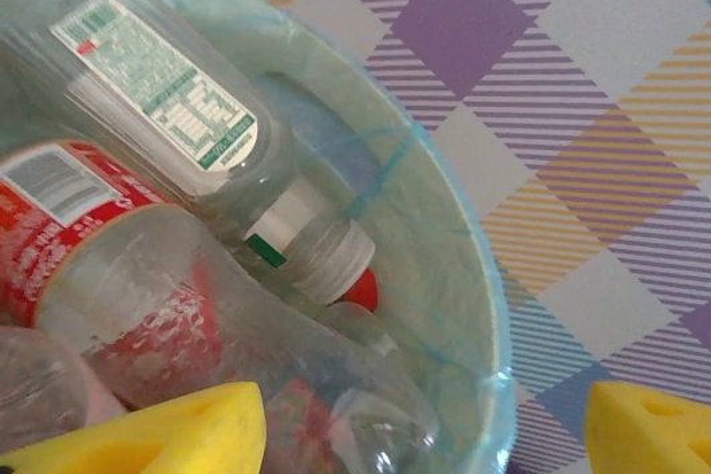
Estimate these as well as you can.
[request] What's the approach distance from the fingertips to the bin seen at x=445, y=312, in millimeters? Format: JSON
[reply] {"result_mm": 129}
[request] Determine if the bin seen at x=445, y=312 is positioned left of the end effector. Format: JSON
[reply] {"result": false}
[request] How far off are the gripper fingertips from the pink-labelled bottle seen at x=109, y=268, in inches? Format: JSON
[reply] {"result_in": 4.5}
